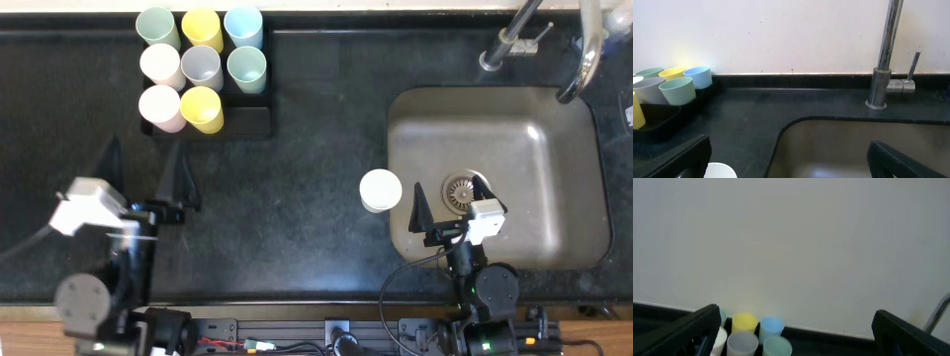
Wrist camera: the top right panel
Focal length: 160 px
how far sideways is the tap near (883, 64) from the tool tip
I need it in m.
Right by 0.194 m
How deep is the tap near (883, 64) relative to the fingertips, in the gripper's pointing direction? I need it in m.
~0.263 m
